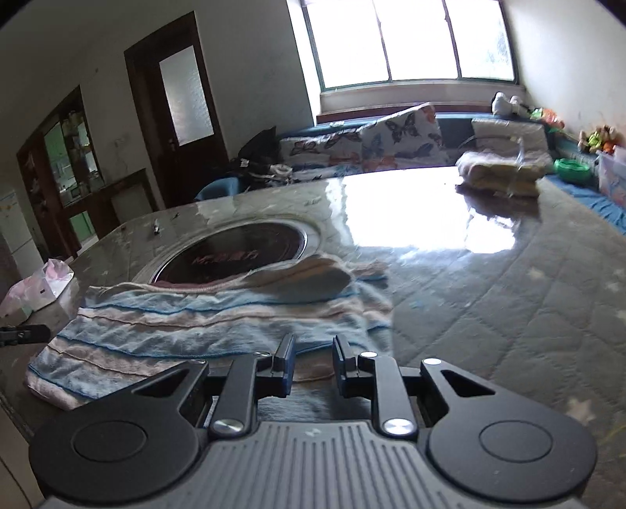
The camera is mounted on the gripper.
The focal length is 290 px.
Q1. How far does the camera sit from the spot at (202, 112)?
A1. ~2.42m

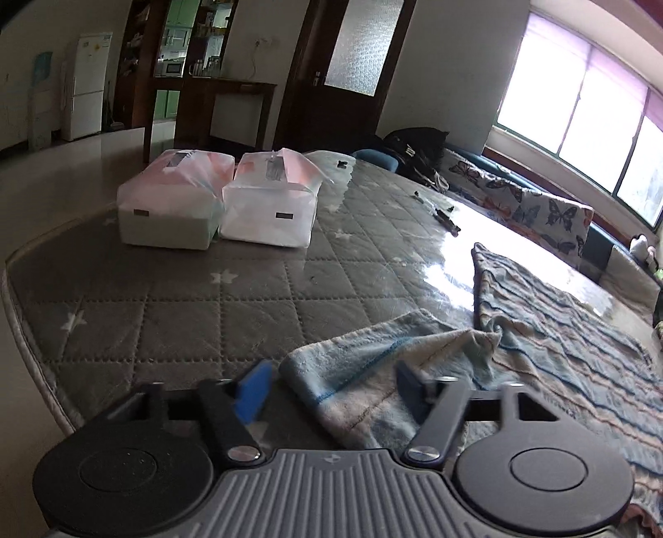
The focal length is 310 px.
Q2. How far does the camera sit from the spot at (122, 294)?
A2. ~0.19m

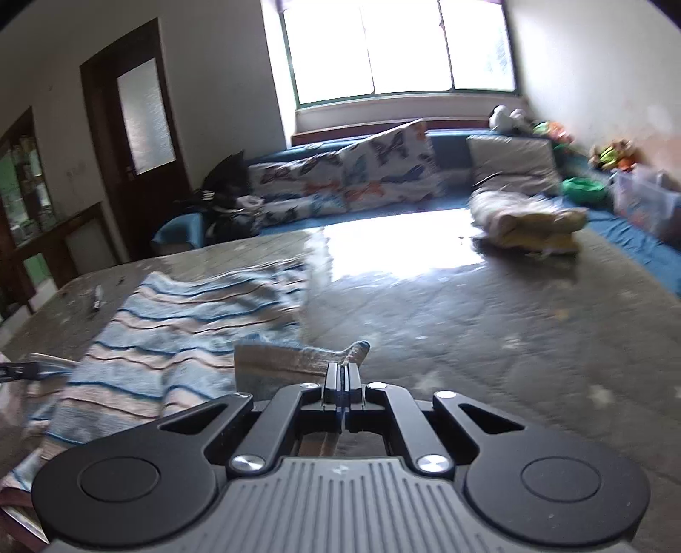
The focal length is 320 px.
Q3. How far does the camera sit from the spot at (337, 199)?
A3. ~1.74m

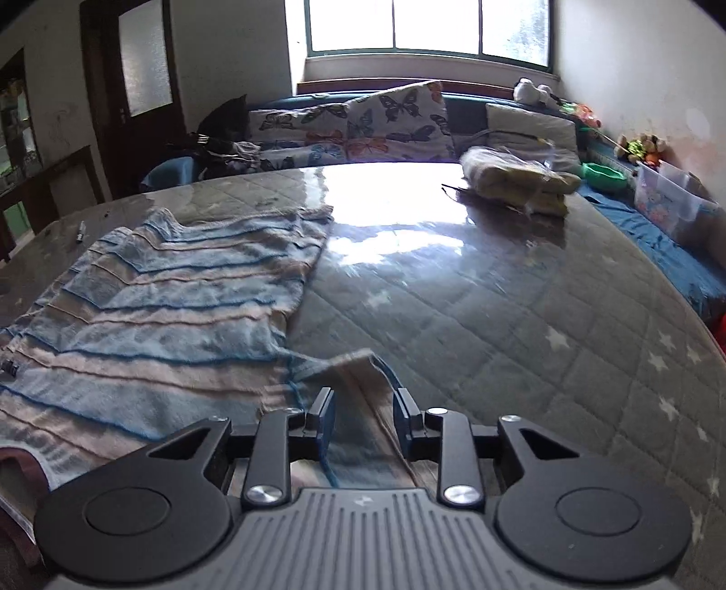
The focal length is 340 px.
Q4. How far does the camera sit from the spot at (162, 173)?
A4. ~1.27m

